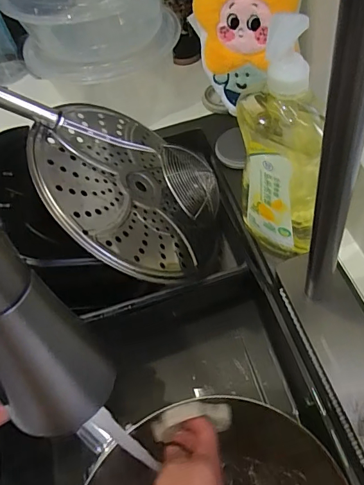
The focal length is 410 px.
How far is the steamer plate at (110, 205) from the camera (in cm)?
52.3
